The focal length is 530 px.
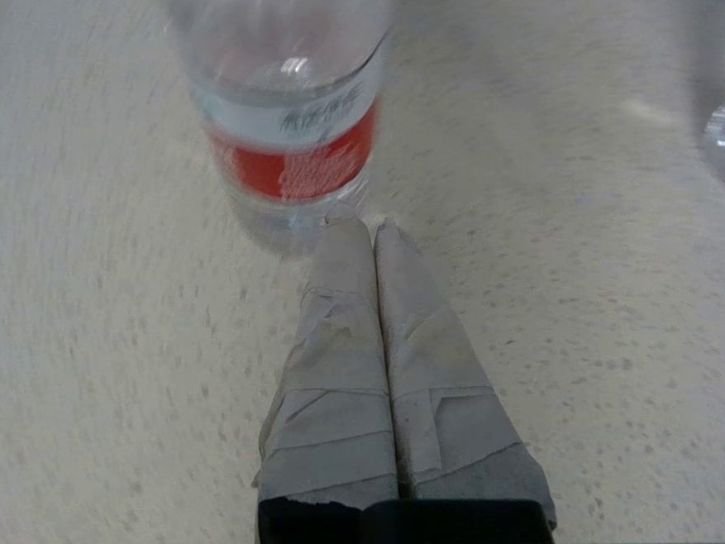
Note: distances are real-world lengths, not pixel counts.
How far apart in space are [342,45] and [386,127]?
150mm

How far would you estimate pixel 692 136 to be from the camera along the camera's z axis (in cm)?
29.3

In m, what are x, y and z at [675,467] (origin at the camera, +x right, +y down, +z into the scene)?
(0.131, 0.082, 0.231)

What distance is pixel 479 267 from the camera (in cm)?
27.4

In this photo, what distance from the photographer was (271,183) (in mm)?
192

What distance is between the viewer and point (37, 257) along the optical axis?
265 mm

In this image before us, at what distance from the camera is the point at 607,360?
25.1cm

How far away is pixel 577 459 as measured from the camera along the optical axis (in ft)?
0.77

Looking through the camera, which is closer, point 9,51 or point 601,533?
point 601,533

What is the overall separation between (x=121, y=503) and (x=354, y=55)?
21.2 centimetres

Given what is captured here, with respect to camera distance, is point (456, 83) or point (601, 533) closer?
point (601, 533)

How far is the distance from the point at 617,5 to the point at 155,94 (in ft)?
0.93

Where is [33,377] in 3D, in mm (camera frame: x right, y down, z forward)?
(-160, 51, 246)

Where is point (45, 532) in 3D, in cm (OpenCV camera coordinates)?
(-14.2, 11.6, 22.5)

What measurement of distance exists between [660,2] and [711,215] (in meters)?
0.15

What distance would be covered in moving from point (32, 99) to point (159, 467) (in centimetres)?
22.1

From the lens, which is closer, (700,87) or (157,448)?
(157,448)

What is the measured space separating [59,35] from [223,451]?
10.47 inches

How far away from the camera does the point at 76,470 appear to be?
23.4 centimetres

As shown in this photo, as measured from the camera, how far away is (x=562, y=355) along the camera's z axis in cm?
25.4

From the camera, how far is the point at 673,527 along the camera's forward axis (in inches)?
8.74
